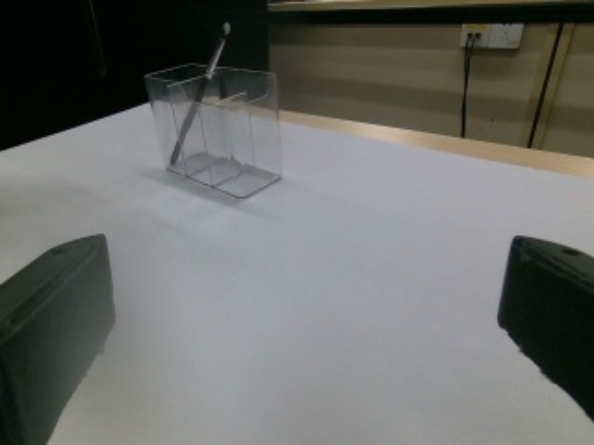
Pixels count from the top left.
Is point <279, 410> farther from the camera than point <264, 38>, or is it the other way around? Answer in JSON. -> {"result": "point <264, 38>"}
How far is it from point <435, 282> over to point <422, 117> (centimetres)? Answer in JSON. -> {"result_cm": 138.7}
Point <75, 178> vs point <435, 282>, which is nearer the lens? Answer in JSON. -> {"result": "point <435, 282>"}
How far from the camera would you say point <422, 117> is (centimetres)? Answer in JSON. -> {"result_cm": 152.5}
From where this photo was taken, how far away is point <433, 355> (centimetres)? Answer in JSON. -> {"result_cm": 21.2}
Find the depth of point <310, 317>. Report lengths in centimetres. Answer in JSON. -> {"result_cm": 23.6}
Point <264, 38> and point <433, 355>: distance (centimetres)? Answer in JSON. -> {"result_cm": 136.7}
